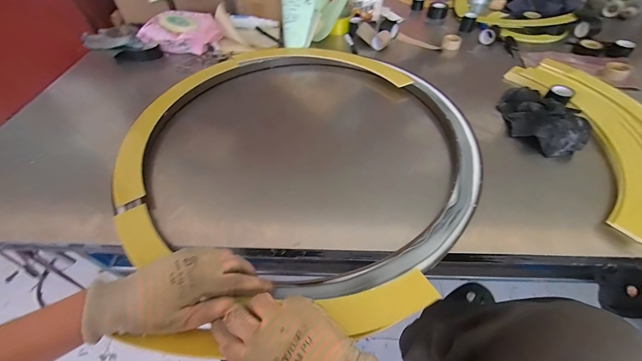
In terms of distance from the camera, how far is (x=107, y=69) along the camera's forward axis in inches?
28.81

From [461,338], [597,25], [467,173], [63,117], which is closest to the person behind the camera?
[461,338]

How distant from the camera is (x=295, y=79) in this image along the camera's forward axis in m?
0.69

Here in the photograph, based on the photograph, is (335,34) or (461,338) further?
(335,34)

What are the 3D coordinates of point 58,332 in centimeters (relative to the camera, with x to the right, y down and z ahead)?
(-24.5, 14.2, 25.5)

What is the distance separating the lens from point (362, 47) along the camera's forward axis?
77.0 centimetres

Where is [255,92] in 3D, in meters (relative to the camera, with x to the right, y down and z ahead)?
(-0.161, -0.214, 0.670)

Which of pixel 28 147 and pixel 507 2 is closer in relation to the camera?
pixel 28 147

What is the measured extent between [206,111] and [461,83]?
3.749 ft

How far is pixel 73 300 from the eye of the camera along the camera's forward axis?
0.891 feet

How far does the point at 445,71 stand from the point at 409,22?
0.45 m

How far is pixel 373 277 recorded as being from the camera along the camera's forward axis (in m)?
0.34

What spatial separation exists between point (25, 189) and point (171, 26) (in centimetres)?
56.2

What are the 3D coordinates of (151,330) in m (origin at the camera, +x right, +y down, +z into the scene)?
(-0.171, 0.152, 0.277)

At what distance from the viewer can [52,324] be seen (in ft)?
0.84

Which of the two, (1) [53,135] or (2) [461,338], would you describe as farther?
(1) [53,135]

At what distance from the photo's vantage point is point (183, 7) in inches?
32.35

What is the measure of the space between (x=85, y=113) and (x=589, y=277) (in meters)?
1.35

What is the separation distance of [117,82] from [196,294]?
0.69 m

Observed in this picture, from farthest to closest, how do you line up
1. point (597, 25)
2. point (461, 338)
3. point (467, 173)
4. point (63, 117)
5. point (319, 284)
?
point (597, 25) > point (63, 117) > point (467, 173) > point (461, 338) > point (319, 284)

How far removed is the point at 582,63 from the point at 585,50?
90 mm

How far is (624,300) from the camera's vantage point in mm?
715

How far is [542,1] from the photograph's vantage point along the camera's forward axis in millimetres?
822
